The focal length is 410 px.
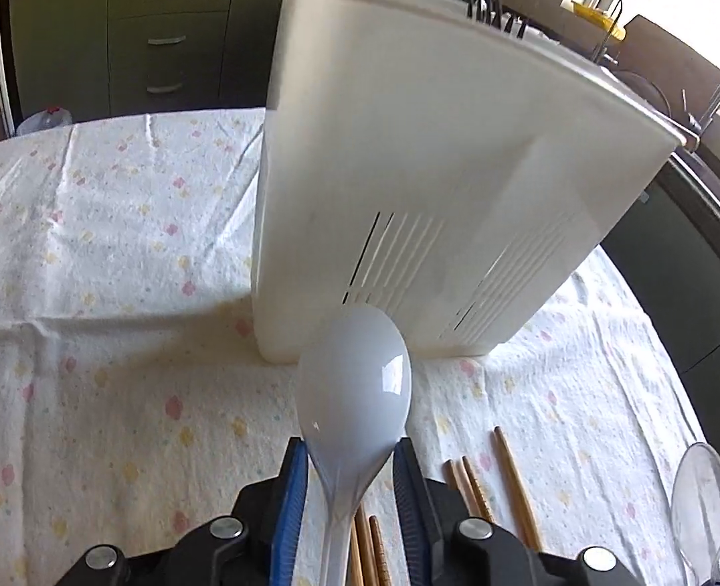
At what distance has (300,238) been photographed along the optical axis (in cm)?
12.6

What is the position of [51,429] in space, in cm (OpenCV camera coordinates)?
(-13.5, 5.4, 13.5)

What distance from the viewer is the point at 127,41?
118.1 centimetres

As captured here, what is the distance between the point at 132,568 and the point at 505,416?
0.191 m

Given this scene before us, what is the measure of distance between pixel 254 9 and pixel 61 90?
32.48 inches

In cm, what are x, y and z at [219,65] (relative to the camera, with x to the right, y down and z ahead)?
(-56.2, -96.5, 145.6)

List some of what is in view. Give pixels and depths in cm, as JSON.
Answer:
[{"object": "white plastic spoon", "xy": [352, 406], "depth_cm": 11.4}, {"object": "flower-dotted white tablecloth", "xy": [38, 326], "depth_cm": 16.1}]

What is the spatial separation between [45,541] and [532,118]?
22.4 centimetres

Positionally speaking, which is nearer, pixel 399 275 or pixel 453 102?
pixel 453 102

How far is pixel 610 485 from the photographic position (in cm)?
19.1

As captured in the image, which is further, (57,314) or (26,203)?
(26,203)

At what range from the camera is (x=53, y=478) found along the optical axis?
0.122 m

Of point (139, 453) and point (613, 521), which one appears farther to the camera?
point (613, 521)

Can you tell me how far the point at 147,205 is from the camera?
23.4 cm

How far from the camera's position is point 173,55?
1329 mm

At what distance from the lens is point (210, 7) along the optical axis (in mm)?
1226

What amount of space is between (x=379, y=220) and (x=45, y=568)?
0.182m

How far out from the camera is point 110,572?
0.172 feet
